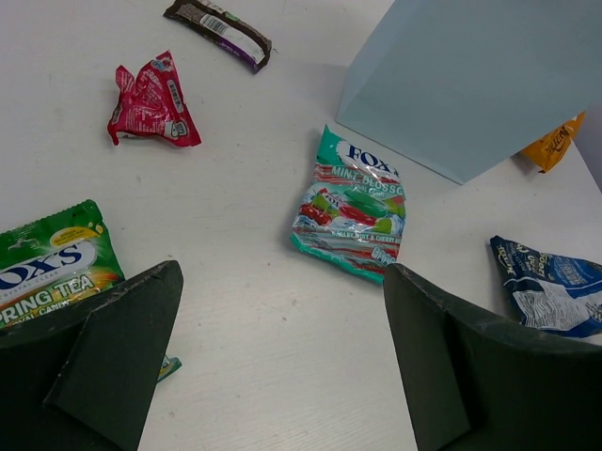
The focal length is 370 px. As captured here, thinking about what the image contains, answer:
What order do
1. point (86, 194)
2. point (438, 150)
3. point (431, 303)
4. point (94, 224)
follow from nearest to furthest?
point (431, 303), point (94, 224), point (86, 194), point (438, 150)

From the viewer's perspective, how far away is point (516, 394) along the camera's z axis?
0.060m

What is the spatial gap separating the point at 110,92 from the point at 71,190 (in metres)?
0.116

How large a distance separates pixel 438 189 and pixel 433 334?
0.447 metres

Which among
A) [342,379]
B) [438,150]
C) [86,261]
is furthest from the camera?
[438,150]

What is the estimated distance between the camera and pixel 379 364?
377mm

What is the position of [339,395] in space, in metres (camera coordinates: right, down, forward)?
(0.043, 0.158, 0.349)

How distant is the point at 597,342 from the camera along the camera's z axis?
506 millimetres

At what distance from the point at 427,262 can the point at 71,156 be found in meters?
0.399

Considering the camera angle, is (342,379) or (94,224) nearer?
(94,224)

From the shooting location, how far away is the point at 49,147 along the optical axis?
331 mm

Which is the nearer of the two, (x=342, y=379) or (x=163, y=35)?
(x=342, y=379)

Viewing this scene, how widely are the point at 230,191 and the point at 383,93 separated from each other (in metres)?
0.201

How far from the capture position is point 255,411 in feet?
1.039

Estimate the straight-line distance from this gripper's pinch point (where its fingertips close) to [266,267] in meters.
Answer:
0.222

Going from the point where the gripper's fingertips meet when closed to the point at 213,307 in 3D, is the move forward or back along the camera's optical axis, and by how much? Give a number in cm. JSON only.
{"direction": "forward", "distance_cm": 18.6}

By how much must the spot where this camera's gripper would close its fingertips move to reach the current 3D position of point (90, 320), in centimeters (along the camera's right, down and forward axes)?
(-4.2, 0.5, -6.3)

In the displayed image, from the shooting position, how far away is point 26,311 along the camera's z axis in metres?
0.248

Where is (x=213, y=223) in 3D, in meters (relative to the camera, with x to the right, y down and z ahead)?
(-0.079, -0.006, 0.365)

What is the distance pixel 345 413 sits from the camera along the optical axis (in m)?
0.345

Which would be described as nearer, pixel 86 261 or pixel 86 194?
pixel 86 261

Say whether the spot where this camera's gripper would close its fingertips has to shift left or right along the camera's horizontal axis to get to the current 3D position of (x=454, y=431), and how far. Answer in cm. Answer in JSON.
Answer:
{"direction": "right", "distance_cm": 4.2}

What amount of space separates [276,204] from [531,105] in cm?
28.2

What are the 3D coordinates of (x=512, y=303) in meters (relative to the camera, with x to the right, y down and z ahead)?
(0.264, 0.090, 0.443)

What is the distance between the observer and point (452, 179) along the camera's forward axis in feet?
1.693

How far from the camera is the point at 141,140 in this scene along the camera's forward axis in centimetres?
36.8

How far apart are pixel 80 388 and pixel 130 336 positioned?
0.024 metres
